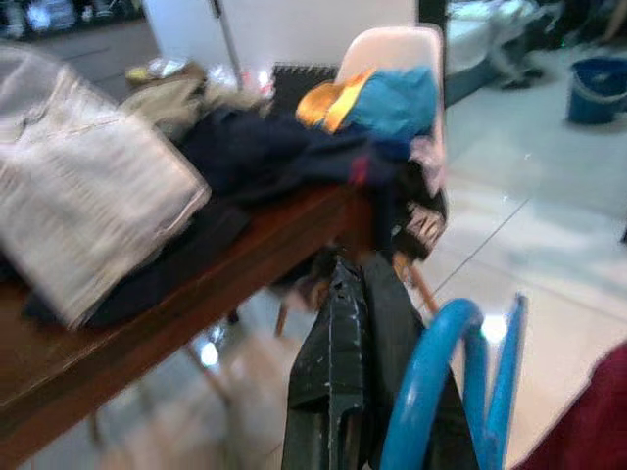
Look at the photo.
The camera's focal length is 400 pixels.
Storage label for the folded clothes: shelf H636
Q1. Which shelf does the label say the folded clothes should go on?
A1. H636

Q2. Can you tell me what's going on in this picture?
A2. A gripper with a blue, curved piece beside it is held near a wooden table piled with clothes, with a chair also heaped with clothes behind it on a shiny tiled floor.

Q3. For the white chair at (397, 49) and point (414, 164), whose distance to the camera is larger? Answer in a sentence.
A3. The white chair at (397, 49) is more distant.

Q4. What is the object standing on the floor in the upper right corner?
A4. A blue bucket

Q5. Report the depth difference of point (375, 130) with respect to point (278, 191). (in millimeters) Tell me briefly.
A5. 273 mm more distance.

